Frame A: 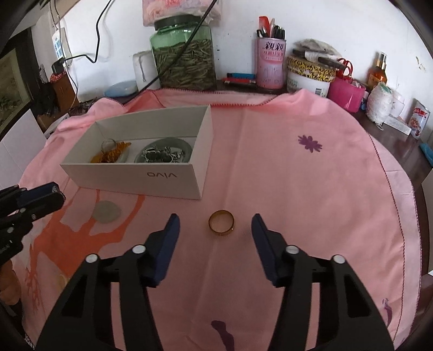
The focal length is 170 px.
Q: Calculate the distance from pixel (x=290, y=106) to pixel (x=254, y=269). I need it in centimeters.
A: 24.3
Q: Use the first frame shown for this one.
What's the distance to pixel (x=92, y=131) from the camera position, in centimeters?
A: 19.5
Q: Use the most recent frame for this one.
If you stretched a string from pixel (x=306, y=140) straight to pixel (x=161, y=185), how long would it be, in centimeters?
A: 18.4
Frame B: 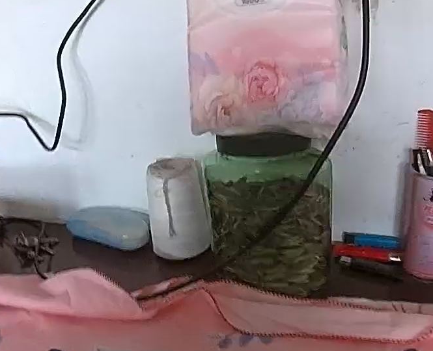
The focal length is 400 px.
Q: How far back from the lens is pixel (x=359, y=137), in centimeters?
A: 42.4
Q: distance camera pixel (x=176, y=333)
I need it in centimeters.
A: 35.2
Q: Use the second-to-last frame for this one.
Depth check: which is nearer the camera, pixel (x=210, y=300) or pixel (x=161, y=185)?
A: pixel (x=210, y=300)
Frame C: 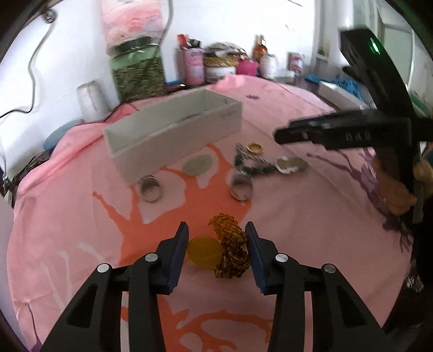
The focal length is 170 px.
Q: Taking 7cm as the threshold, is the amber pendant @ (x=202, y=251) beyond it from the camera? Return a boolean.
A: true
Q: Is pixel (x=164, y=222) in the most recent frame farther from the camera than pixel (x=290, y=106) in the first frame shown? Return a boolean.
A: false
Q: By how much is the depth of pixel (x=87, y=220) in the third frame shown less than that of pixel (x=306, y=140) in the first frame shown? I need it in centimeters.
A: 4.6
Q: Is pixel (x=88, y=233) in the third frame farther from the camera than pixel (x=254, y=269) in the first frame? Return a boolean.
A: true
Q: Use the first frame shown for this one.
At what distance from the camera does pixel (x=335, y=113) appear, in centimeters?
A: 20.9
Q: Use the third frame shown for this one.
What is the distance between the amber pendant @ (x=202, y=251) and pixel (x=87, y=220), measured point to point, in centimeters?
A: 14.3
